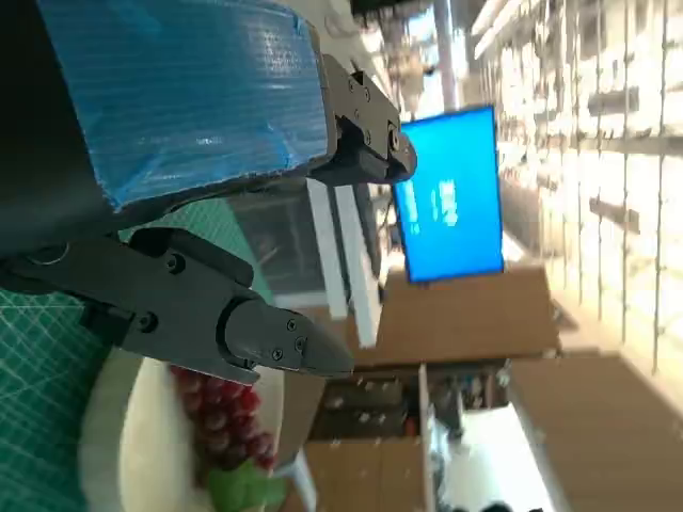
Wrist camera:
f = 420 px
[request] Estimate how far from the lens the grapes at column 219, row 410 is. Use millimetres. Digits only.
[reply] 360
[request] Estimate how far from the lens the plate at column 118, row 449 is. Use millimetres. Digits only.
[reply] 227
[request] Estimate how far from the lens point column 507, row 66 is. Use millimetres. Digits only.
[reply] 4427
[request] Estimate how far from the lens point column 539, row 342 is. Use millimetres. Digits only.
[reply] 3452
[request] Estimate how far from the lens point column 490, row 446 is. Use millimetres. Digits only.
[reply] 2936
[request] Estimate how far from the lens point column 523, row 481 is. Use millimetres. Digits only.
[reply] 2617
